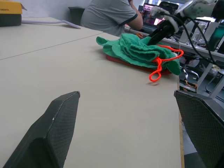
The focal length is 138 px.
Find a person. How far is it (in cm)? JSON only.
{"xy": [108, 17], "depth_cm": 99.9}
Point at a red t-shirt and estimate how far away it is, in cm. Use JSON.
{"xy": [122, 62], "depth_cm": 40.2}
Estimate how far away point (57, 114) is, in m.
0.06
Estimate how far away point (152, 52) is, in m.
0.35
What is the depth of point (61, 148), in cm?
6.5
